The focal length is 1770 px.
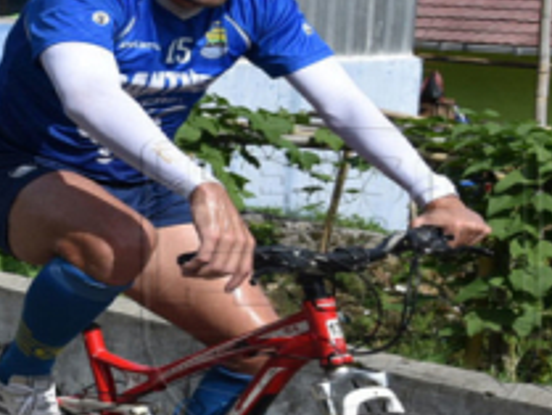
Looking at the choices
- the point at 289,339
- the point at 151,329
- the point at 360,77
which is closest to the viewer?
the point at 289,339

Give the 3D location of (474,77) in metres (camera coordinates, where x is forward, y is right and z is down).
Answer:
(32.96, 3.68, -2.40)

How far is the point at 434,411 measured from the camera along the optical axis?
5301 mm

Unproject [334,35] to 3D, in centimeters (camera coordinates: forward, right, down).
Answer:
(2063, 68, -198)

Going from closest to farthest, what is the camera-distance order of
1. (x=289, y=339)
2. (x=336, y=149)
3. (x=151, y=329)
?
(x=289, y=339)
(x=151, y=329)
(x=336, y=149)

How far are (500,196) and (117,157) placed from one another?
8.47 feet

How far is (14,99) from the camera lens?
425cm

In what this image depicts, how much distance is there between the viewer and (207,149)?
803 centimetres

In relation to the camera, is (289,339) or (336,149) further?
(336,149)

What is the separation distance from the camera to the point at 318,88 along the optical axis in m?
4.21

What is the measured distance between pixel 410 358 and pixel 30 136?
2.15 metres

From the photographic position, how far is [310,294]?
12.3ft

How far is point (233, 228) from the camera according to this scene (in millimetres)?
3383

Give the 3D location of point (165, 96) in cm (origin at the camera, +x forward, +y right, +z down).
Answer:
(421, -26, -26)

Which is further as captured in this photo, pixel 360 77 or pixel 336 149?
pixel 360 77

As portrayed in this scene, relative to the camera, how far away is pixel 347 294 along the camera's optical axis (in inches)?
157

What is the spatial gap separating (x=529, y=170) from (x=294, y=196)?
6.56 meters

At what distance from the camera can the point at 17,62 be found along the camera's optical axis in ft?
13.9

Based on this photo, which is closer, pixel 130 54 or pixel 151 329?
pixel 130 54

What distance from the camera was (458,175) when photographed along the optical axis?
6498 mm

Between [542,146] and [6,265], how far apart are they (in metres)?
2.82

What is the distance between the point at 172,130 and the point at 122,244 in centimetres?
52

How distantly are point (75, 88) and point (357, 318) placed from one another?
2.58 feet
